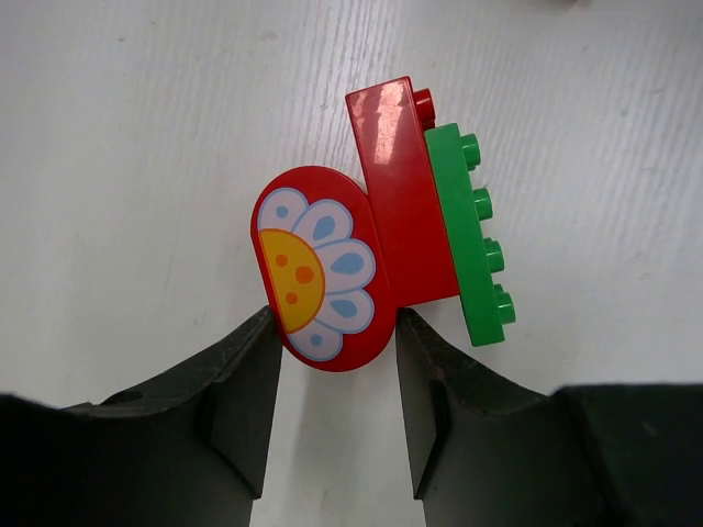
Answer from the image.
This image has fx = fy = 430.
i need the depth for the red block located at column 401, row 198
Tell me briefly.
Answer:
Estimated at 4.9 inches.
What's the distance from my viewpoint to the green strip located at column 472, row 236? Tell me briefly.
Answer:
4.8 inches from the camera.
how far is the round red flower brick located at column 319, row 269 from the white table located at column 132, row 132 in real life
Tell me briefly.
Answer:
Just about 4.8 inches.
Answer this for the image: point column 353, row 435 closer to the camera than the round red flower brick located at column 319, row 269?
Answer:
nope
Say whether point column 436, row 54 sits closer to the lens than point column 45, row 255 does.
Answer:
yep
